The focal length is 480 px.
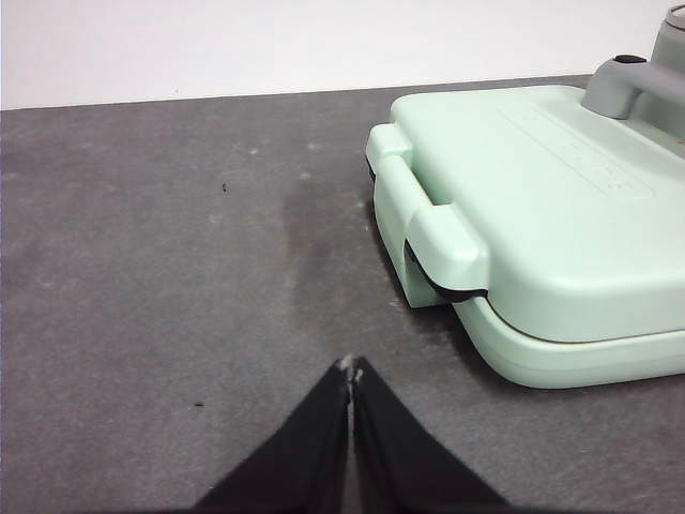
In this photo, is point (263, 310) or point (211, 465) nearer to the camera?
point (211, 465)

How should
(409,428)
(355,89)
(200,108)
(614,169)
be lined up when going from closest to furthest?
(409,428) → (614,169) → (200,108) → (355,89)

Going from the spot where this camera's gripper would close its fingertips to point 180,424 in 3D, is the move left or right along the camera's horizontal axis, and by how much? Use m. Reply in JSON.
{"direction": "left", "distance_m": 0.085}

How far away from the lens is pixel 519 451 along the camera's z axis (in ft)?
0.750

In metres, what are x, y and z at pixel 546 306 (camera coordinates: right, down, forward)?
(0.080, 0.020, 0.200)

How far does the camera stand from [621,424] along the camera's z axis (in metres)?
0.239

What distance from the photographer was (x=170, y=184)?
0.451 meters

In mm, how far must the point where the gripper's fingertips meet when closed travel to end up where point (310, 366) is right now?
153

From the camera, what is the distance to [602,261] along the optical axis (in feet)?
0.670

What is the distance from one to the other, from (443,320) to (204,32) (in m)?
0.511

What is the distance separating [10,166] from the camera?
1.586 feet

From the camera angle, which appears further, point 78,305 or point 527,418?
point 78,305

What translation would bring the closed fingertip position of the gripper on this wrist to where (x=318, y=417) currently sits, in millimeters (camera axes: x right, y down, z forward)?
(-7, 0, -33)

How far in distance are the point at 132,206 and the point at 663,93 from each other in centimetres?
39.5

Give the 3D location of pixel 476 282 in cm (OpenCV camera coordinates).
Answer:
(5.8, 1.1, 22.5)

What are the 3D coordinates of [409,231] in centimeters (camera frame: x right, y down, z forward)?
(3.2, -1.4, 26.2)

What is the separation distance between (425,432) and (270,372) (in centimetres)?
19.3

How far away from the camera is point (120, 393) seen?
257 millimetres

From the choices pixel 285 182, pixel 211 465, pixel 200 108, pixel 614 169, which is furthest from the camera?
pixel 200 108

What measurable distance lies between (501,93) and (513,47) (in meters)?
0.391

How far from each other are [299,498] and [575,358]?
18.1 cm

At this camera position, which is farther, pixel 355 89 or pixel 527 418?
pixel 355 89

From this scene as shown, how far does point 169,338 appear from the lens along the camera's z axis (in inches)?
11.36

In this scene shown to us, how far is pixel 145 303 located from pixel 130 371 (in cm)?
5.7

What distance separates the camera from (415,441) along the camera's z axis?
3.19 inches

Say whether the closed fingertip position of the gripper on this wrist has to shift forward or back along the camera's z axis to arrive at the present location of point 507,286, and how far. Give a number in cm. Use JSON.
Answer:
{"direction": "forward", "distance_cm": 8.8}

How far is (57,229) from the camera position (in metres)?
0.388
